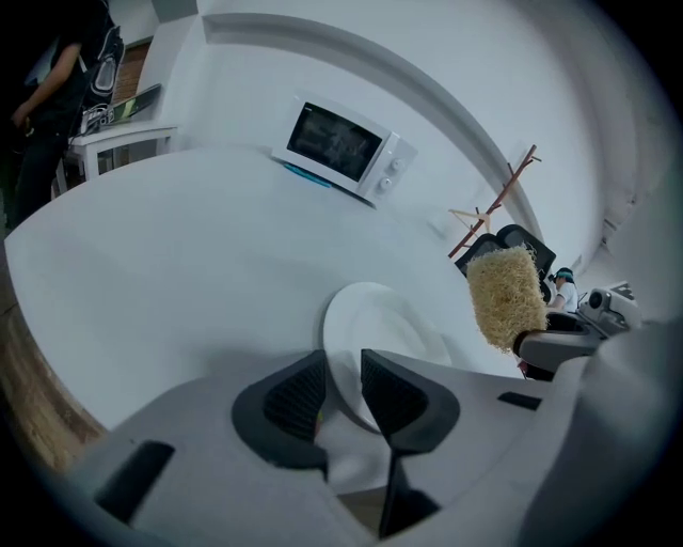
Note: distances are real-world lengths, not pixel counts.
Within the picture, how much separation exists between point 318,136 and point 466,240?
1.069 meters

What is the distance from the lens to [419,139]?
736mm

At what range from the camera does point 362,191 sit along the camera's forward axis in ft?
1.694

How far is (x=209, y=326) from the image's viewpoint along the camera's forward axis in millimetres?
84

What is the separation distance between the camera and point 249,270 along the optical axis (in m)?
0.130

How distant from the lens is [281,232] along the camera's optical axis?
192mm

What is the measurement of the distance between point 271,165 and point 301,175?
9.7 centimetres

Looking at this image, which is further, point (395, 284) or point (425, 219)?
point (425, 219)

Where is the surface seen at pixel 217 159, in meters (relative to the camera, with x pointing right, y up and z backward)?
(-0.295, 0.267, -0.277)

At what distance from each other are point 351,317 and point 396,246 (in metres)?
0.272

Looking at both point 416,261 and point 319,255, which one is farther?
point 416,261

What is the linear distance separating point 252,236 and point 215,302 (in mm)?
90

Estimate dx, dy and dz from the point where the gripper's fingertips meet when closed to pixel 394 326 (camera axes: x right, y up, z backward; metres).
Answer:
(0.048, -0.005, -0.054)

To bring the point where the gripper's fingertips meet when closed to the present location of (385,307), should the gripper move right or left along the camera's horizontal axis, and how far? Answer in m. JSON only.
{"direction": "right", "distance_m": 0.040}

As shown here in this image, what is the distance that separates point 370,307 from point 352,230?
188mm

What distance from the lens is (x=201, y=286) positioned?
0.319 ft

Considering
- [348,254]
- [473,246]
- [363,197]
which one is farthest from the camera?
[473,246]

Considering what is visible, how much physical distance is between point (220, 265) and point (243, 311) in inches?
1.93

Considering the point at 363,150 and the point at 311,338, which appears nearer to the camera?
the point at 311,338

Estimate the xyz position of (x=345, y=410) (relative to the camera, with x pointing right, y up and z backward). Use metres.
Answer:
(0.002, -0.090, -0.086)

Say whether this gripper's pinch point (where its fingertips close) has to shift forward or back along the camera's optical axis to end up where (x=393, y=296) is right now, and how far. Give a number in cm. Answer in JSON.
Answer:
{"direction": "forward", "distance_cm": 7.4}

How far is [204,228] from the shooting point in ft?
0.440

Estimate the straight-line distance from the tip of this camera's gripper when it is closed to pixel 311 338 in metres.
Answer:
0.032

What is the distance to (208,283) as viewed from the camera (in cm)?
10.2

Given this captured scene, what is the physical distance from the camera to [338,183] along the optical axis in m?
0.502

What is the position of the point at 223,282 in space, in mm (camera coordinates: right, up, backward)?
(-93, -8, -110)

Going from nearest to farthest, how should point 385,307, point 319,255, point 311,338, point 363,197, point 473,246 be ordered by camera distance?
point 311,338 → point 385,307 → point 319,255 → point 363,197 → point 473,246
